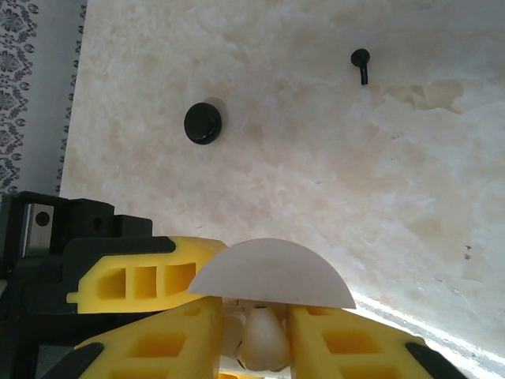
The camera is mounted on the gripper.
[request] If I want the fingers aimed exactly at the black earbud at x=360, y=58, how do I shift them without going forward? Tell me briefly.
[reply] 10 cm to the right and 6 cm up, then it's aligned.
[request] Which way is the black round disc at x=202, y=120, left or right of the gripper jaws? Tell me briefly.
[reply] My answer: left.
[request] How far must the jaws travel forward to reach the level of the black earbud at x=360, y=58? Tell me briefly.
[reply] Around 24 cm to go.
[request] Is the black round disc at x=202, y=120 beyond where the jaws end up after a 63 cm advance along their pointing direction?
[reply] nope
